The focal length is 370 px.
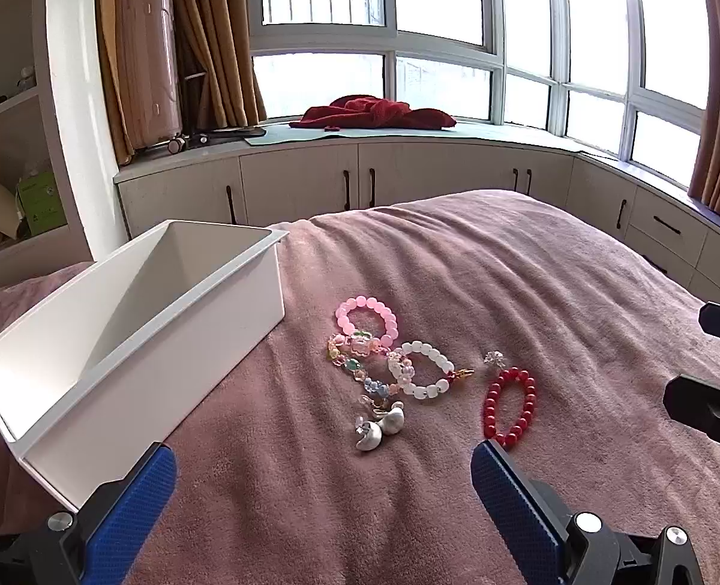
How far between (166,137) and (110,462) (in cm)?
109.8

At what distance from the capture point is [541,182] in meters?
1.384

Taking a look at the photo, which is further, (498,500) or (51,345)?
(51,345)

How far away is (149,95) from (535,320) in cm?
117.4

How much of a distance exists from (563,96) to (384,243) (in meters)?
2.249

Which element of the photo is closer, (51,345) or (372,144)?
(51,345)

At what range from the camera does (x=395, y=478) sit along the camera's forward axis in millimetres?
223

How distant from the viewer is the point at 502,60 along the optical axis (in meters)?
1.678

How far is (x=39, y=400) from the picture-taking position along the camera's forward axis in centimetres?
24.9

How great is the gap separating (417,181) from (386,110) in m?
0.309

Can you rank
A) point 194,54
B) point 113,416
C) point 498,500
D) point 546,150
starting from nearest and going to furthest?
1. point 498,500
2. point 113,416
3. point 194,54
4. point 546,150

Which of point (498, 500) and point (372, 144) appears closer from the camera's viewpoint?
point (498, 500)

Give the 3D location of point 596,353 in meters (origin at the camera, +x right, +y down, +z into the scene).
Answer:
(0.243, 0.053, 0.318)

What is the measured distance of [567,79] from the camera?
1.819 m

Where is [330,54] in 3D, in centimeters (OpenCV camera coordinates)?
(-10.2, -109.9, 143.8)

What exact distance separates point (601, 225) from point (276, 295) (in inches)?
59.99

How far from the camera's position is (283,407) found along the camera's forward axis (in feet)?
0.916

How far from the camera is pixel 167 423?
24.8cm

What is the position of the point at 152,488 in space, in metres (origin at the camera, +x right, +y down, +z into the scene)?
(-0.057, 0.053, 0.080)

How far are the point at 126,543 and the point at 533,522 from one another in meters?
0.098

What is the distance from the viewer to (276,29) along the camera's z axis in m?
1.248

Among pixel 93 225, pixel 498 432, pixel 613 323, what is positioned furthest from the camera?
pixel 93 225

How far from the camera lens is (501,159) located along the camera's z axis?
1265 millimetres
